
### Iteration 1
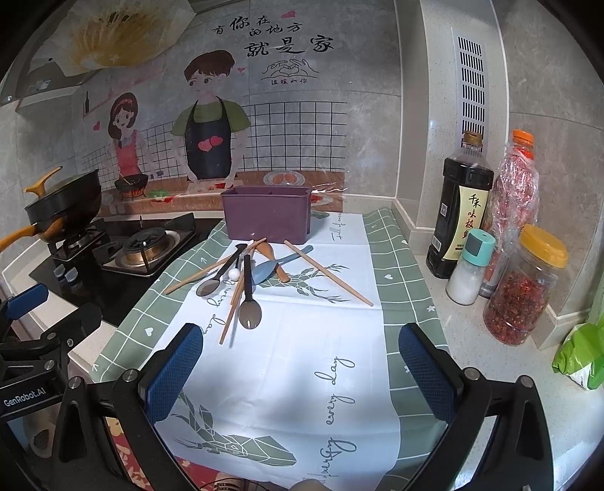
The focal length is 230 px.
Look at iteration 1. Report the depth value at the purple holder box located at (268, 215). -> 463 mm from the camera.

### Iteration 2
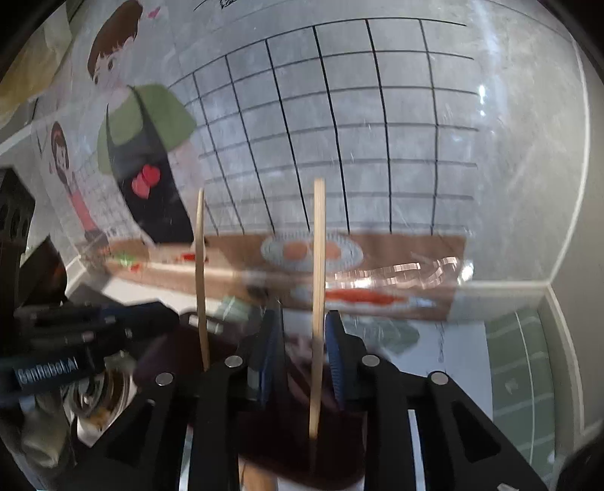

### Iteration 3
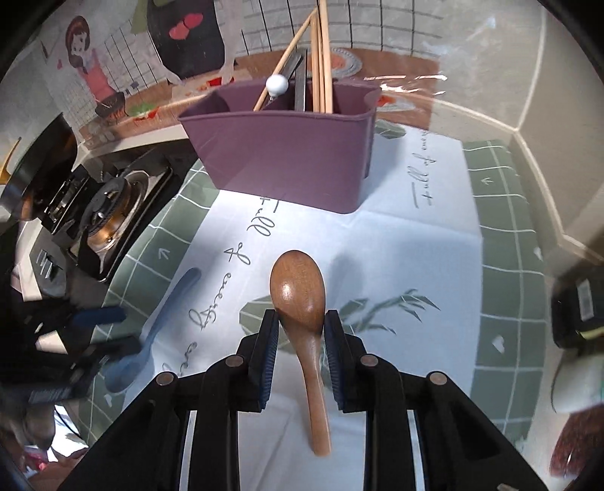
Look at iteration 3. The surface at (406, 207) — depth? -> That's 215 mm.
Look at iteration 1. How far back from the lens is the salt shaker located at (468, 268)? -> Maybe 288 mm.
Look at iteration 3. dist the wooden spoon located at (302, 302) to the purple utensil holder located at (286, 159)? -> Approximately 127 mm.
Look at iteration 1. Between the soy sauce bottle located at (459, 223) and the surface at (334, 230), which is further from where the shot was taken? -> The surface at (334, 230) sits farther back.
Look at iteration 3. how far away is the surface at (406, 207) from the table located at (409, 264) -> Approximately 64 mm.
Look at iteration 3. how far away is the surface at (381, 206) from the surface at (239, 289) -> Roughly 157 mm in a straight line.
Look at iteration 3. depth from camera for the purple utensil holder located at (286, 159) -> 186 mm, roughly.
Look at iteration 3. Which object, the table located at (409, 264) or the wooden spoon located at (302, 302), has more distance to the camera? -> The more distant is the table.
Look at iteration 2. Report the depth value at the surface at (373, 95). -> Looks like 137 mm.
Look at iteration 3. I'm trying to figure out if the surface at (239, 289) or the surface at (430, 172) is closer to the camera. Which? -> The surface at (239, 289), I think.
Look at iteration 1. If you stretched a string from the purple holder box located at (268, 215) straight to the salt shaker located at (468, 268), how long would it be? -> That's roughly 380 mm.
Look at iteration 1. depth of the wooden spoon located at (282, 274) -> Depth: 391 mm.
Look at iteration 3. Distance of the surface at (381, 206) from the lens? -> It's 220 mm away.
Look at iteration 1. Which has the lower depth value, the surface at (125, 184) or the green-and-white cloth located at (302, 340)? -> Closer: the green-and-white cloth located at (302, 340)
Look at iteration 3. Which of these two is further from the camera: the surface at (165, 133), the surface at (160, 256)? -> The surface at (165, 133) is more distant.
